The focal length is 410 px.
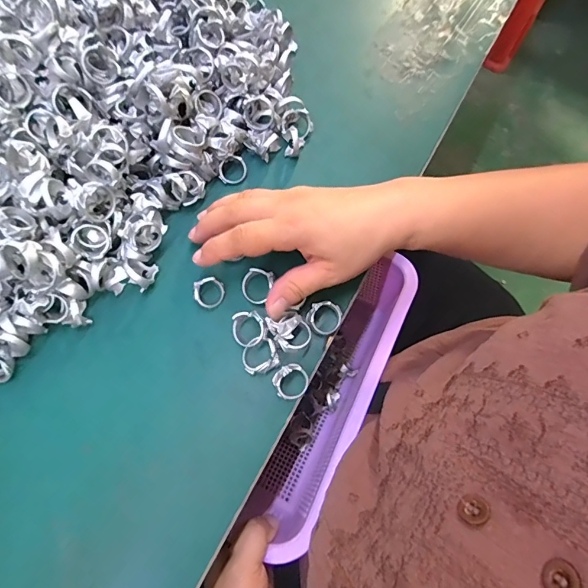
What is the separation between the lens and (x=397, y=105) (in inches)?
14.38

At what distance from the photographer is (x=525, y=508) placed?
0.162m

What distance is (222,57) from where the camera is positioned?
0.326 m

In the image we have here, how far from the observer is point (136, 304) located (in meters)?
0.301

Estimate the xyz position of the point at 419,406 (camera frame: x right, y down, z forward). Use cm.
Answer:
(7.5, 6.7, 24.3)

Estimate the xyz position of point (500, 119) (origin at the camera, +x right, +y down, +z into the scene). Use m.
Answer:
(0.644, -0.545, 1.264)

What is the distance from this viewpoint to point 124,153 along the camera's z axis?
28.8cm

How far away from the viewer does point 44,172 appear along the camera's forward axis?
0.265 meters

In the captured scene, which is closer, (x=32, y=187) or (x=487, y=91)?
(x=32, y=187)

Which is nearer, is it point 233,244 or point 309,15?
point 233,244

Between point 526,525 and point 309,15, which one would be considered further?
point 309,15

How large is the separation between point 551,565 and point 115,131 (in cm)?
33.6

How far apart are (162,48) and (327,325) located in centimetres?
25.1

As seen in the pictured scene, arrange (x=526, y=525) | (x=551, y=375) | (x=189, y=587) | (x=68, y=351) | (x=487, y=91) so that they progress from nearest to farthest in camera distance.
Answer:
(x=526, y=525) < (x=551, y=375) < (x=189, y=587) < (x=68, y=351) < (x=487, y=91)

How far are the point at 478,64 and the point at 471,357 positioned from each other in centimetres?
30.8

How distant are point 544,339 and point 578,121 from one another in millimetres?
1458

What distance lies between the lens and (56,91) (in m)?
0.289

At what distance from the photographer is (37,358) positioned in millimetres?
287

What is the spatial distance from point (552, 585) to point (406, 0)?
479 millimetres

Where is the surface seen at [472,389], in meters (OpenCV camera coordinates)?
(0.093, 0.050, 0.211)

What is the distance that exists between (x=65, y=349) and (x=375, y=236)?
0.231m

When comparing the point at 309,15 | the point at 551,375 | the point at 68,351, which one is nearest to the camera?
the point at 551,375

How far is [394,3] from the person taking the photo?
16.03 inches
